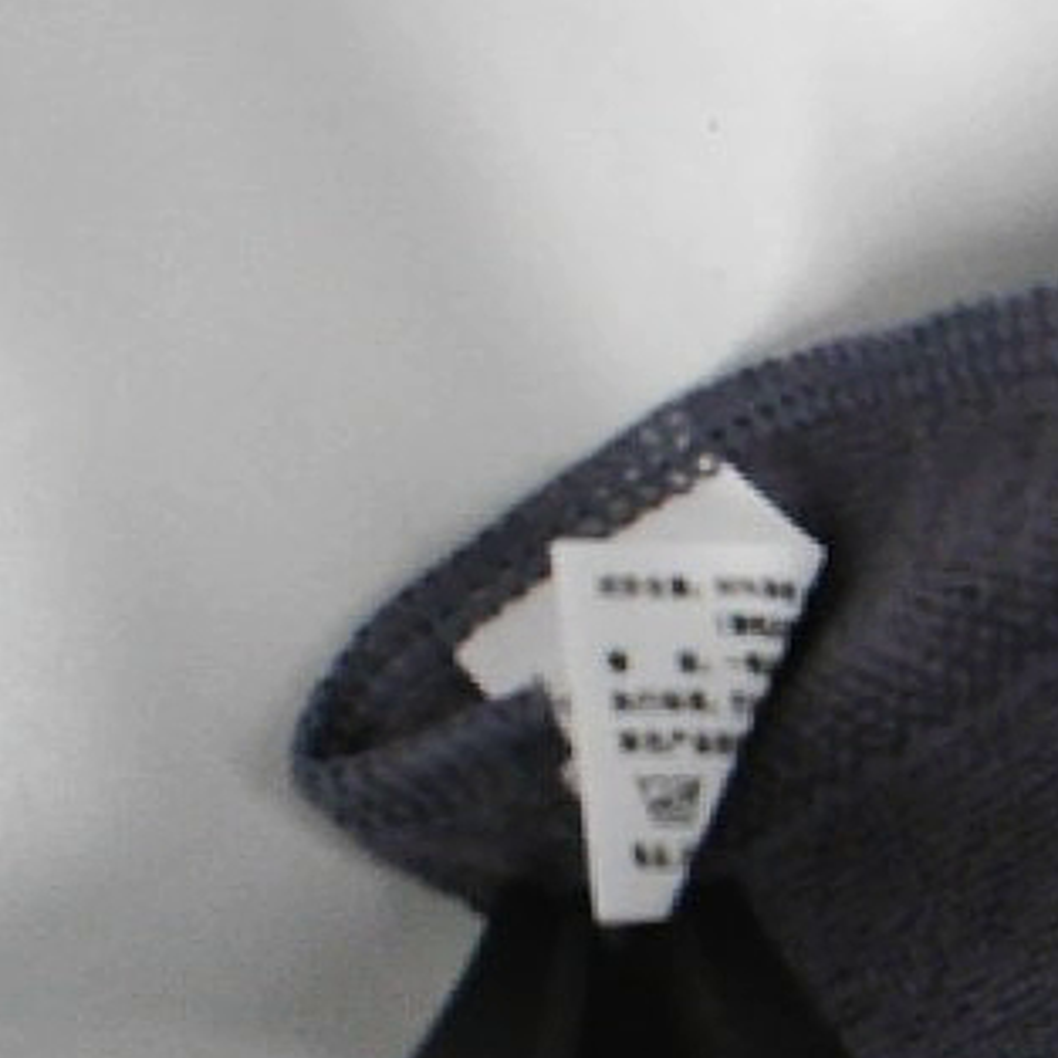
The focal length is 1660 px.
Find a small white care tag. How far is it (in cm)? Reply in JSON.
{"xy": [670, 711], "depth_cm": 11.4}
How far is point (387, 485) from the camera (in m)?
0.12
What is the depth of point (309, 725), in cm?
11.7
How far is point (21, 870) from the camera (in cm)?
11.5
